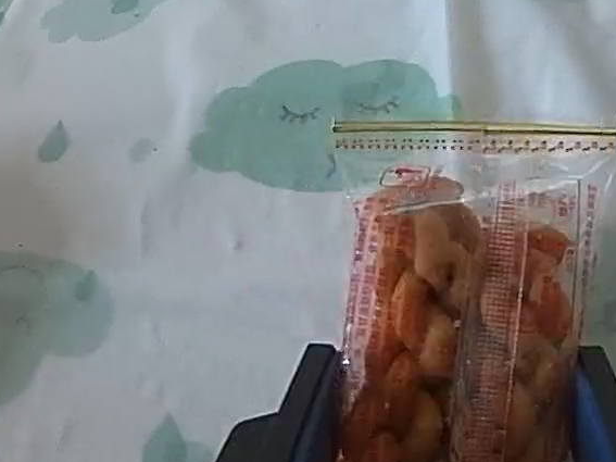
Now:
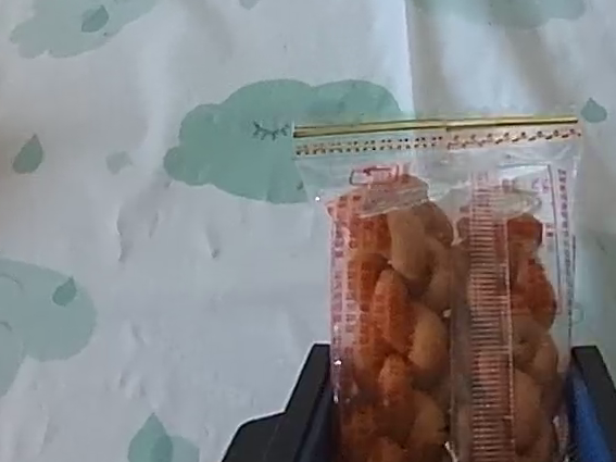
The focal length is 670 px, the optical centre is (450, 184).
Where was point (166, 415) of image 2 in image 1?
[182, 416]
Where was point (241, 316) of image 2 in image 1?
[263, 314]
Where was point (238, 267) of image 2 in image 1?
[261, 261]
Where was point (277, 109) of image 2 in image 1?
[308, 91]
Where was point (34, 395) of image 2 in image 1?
[52, 392]
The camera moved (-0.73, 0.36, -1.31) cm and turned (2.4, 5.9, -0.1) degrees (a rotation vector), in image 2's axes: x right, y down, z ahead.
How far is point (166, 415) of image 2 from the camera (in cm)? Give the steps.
In image 1: (182, 416)
Lens distortion: too large to triangulate
Estimated depth ≈ 13.7 cm
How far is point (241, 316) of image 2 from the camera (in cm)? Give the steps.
In image 1: (263, 314)
Lens distortion: too large to triangulate
Estimated depth ≈ 15.2 cm
